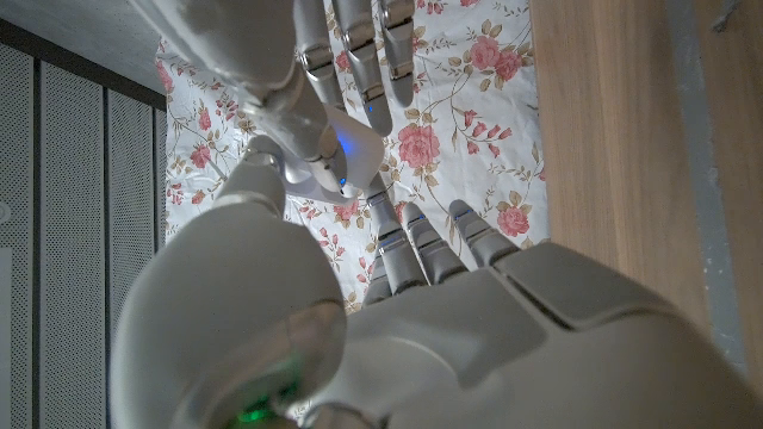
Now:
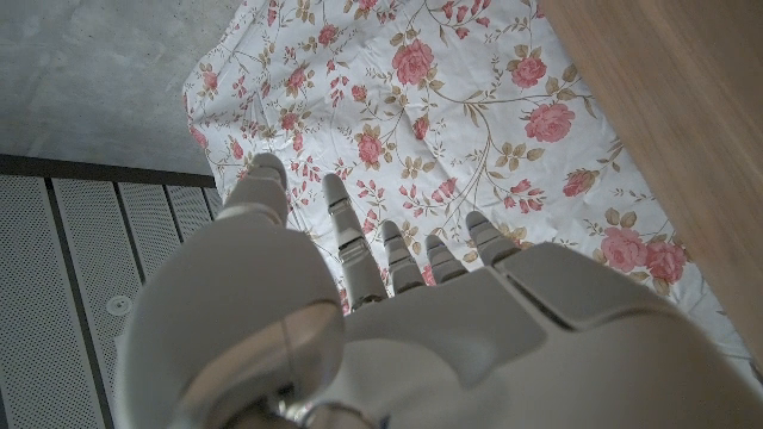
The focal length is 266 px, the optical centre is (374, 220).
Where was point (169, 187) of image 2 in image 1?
[112, 93]
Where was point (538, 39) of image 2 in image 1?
[531, 199]
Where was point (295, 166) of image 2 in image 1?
hidden
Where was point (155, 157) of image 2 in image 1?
[105, 53]
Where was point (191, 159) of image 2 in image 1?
[150, 72]
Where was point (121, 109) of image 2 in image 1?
out of view
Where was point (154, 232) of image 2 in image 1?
[72, 139]
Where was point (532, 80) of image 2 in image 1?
[512, 231]
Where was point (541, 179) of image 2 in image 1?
hidden
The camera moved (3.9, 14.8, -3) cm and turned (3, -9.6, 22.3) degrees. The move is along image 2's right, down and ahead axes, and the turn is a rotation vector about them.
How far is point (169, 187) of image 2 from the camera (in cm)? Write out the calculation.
In image 1: (112, 93)
Lens distortion: small, but non-square pixels can throw off triangulation
Depth by eye ≈ 140.3 cm
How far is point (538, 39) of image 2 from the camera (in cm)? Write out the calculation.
In image 1: (531, 199)
Lens distortion: small, but non-square pixels can throw off triangulation
Depth by eye ≈ 43.4 cm
